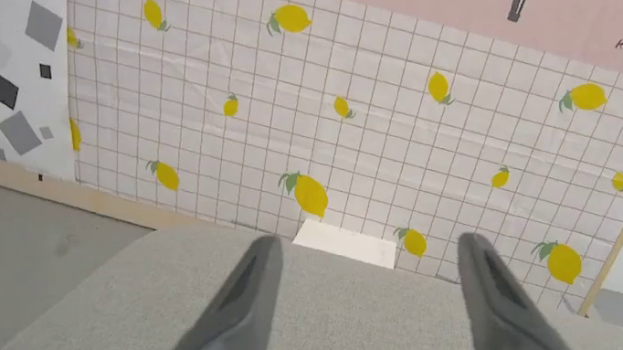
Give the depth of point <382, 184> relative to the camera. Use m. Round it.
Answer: Its depth is about 0.95 m.
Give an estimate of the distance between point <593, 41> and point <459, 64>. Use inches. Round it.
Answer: I'd say 9 in.
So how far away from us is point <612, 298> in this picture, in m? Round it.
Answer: 1.08 m, roughly.
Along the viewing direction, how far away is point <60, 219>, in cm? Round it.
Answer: Its depth is about 110 cm.
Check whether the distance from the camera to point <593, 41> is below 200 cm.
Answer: Yes.
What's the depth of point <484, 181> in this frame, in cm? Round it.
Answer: Close to 90 cm.
